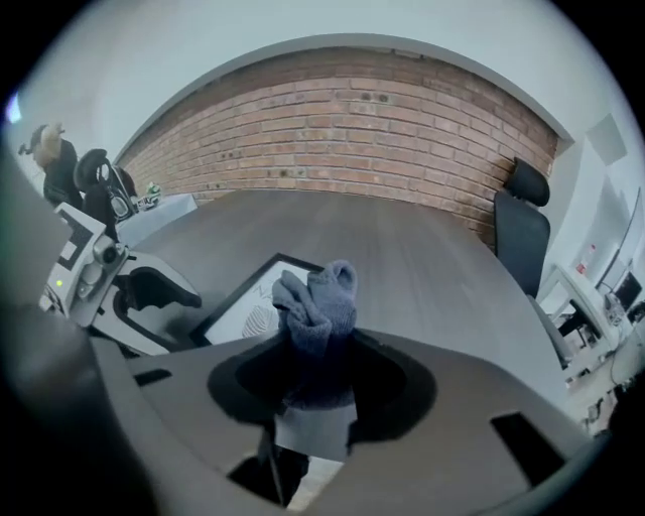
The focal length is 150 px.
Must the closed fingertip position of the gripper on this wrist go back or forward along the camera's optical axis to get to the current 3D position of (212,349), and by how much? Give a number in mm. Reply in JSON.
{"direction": "back", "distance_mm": 51}

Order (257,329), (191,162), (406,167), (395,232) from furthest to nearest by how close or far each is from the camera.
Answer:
1. (191,162)
2. (406,167)
3. (395,232)
4. (257,329)

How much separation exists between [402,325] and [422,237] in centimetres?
30.8

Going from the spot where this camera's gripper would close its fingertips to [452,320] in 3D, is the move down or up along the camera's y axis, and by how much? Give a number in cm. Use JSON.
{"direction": "down", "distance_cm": 4.9}

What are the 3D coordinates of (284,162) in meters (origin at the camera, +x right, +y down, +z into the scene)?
(-0.184, -0.463, 0.689)

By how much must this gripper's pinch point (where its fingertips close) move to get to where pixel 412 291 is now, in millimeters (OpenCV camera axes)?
(162, 10, 127)

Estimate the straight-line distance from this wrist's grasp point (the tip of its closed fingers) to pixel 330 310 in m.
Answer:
0.028

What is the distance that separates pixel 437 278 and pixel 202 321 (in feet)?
1.354

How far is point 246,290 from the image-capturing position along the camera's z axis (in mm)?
226

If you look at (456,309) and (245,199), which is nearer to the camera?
(456,309)

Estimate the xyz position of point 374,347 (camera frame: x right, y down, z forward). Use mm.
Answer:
(27, 47, 68)

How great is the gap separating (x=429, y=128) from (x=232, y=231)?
84.5cm

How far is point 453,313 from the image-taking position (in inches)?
7.51

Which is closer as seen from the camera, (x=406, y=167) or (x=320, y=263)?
(x=320, y=263)

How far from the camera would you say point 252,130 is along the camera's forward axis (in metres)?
0.617

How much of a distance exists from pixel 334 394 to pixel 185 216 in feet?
2.572

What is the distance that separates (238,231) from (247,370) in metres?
0.418

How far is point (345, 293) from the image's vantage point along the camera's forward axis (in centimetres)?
9.6

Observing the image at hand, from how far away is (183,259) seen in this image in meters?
0.291

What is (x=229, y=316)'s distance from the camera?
0.186 meters

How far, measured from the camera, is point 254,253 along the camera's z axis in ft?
1.031

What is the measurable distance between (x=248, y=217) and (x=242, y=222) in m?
0.040

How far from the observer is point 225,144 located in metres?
0.682

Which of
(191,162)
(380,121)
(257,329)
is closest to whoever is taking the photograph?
(257,329)

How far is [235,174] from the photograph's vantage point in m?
0.781

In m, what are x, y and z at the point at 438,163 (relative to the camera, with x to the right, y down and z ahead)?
(0.517, -0.401, 0.513)

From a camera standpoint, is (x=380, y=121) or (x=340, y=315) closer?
(x=340, y=315)
